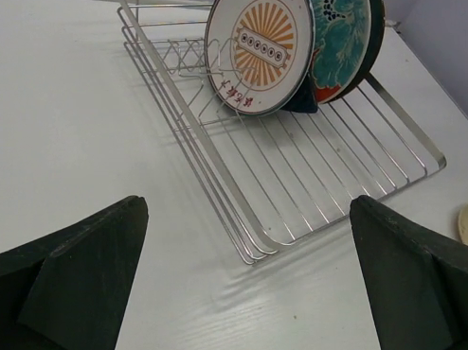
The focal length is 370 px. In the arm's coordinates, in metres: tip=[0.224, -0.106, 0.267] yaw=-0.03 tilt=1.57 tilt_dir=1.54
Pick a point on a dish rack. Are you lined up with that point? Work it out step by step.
Dish rack: pixel (280, 175)
Where the gripper would land if lowered straight down: (160, 346)
Gap right in the image ≈ 0.127 m
Gap up in the image ≈ 0.228 m
Image right, in the arm's axes = (cos(yaw), sin(yaw)) = (cos(-0.03), sin(-0.03)) = (1.000, -0.030)
Image up, in the arm's axes = (-sin(yaw), cos(yaw)) = (0.030, 1.000)
Move = gap right * image right + gap up * image up = 0.127 * (1.000, -0.030) + 0.228 * (0.030, 1.000) = (0.134, 0.224) m
New position = tip + move = (0.224, -0.106) + (0.134, 0.224) = (0.358, 0.118) m
Distance to move = sqrt(0.134^2 + 0.224^2) = 0.261 m
Lined up (within 0.02 m)? 0.261 >= 0.02, so no
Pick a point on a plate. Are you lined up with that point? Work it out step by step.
Plate: pixel (259, 28)
Where the gripper would land if lowered straight down: (160, 346)
Gap right in the image ≈ 0.052 m
Gap up in the image ≈ 0.372 m
Image right, in the arm's axes = (cos(yaw), sin(yaw)) = (cos(-0.03), sin(-0.03)) = (1.000, -0.030)
Image up, in the arm's axes = (-sin(yaw), cos(yaw)) = (0.030, 1.000)
Move = gap right * image right + gap up * image up = 0.052 * (1.000, -0.030) + 0.372 * (0.030, 1.000) = (0.063, 0.370) m
New position = tip + move = (0.224, -0.106) + (0.063, 0.370) = (0.287, 0.264) m
Distance to move = sqrt(0.063^2 + 0.370^2) = 0.375 m
Lined up (within 0.02 m)? 0.375 >= 0.02, so no
